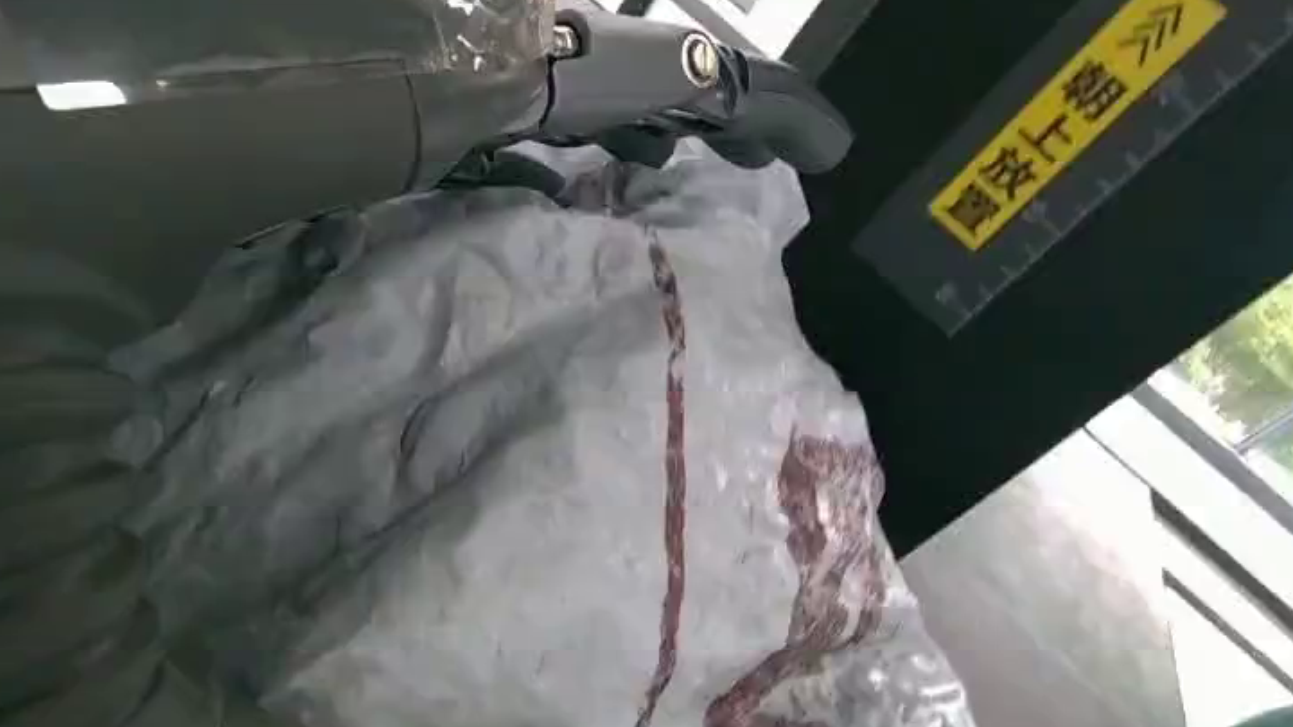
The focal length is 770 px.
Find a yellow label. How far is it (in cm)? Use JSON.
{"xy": [1169, 15], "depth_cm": 21.0}
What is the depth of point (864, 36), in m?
0.249
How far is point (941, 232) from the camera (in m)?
0.255
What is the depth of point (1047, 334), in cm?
25.0
